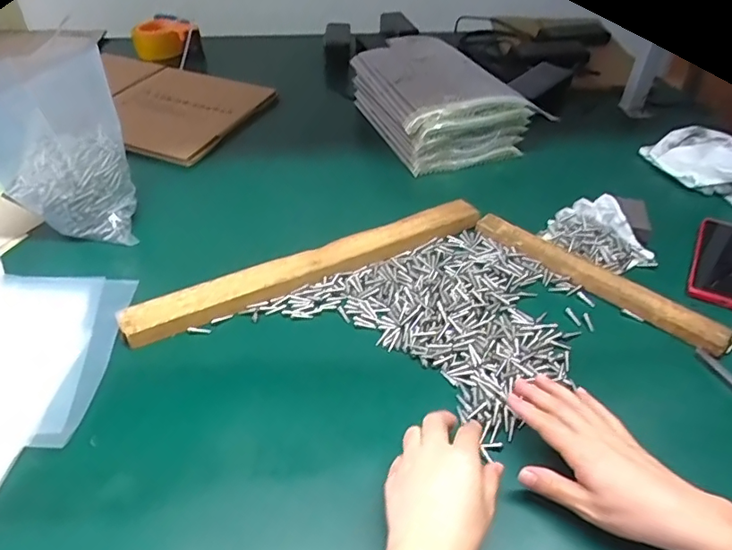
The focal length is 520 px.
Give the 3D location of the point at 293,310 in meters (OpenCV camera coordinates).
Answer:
(-0.081, 0.039, 0.577)

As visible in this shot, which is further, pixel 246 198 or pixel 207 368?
pixel 246 198

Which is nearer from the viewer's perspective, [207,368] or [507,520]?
[507,520]

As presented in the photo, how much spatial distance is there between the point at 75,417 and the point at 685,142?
0.92 meters

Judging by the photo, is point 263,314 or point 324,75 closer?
point 263,314

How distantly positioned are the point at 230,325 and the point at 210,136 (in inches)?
15.54

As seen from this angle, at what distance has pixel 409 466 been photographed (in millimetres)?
382

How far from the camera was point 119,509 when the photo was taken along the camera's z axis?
41.6cm

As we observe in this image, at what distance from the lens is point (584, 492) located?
0.39 metres

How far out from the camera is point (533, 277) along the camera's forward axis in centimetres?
63.0

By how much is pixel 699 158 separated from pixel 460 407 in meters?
0.62

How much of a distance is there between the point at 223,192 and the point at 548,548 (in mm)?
618

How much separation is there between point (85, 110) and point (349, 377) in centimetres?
41.1

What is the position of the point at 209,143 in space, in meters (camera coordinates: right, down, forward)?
(-0.243, -0.204, 0.812)

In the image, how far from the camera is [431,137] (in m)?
0.72

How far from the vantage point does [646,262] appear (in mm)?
650

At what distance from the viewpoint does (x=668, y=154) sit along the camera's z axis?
81.8 cm

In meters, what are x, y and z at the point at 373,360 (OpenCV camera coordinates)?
(0.008, 0.088, 0.540)

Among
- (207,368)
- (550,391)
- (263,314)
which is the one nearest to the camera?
(550,391)

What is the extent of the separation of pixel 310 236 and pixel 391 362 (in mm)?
341

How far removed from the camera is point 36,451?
1.438 ft

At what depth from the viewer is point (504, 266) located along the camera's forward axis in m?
0.64

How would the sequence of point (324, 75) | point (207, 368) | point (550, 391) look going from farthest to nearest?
point (324, 75)
point (207, 368)
point (550, 391)
